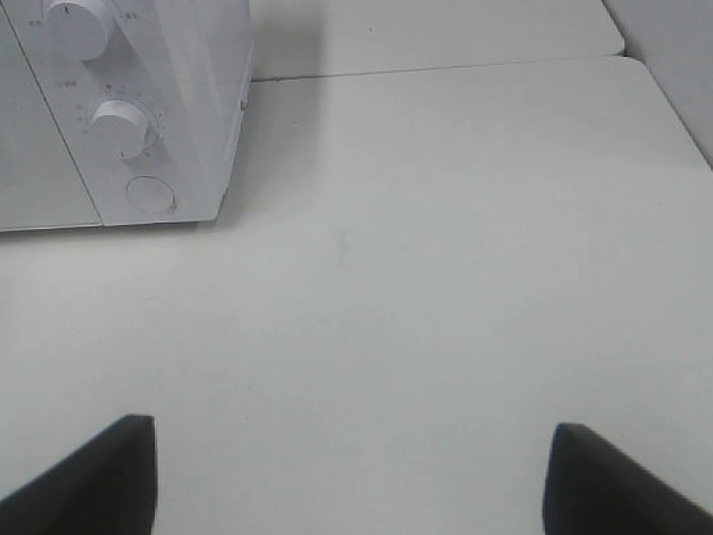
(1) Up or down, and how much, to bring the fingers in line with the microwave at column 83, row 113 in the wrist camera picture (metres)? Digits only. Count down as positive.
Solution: -0.025
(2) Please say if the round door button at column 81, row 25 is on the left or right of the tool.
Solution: left
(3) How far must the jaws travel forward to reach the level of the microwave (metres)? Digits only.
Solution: 0.372
